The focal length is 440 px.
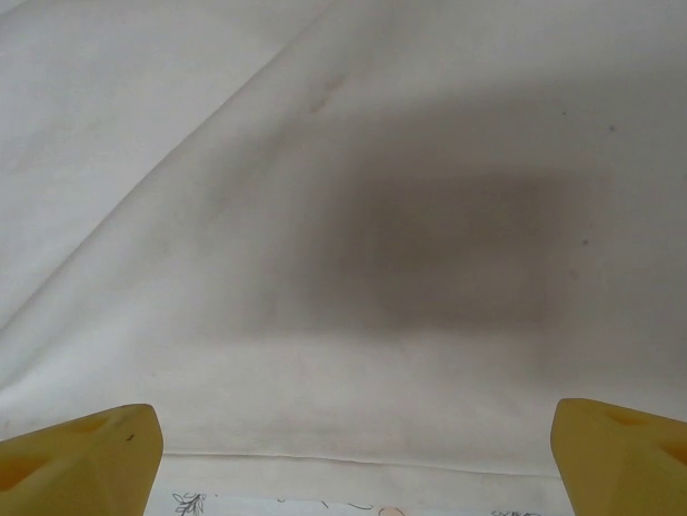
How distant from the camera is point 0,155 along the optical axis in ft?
0.662

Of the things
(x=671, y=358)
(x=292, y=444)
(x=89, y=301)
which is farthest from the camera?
(x=89, y=301)

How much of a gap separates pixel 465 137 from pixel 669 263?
0.080 meters

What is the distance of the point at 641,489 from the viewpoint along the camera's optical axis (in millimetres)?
66

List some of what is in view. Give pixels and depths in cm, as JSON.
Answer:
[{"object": "hem", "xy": [348, 479], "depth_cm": 15.8}]

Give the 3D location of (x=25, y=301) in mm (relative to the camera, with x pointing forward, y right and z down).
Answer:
(193, -142, 20)

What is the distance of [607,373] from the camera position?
142mm

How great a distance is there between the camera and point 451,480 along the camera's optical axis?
15.0 centimetres

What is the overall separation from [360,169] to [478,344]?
0.077 m

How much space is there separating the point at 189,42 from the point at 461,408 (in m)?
0.183

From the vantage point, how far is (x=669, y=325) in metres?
0.138

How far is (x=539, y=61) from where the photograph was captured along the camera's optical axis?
0.501ft

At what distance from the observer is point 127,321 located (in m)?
0.182

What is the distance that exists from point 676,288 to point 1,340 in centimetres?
26.9

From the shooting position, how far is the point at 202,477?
170mm

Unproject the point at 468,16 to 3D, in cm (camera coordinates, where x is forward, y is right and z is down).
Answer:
(15.9, 4.7, -9.0)

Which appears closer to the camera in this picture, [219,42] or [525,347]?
[525,347]

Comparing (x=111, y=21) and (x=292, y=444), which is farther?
(x=111, y=21)
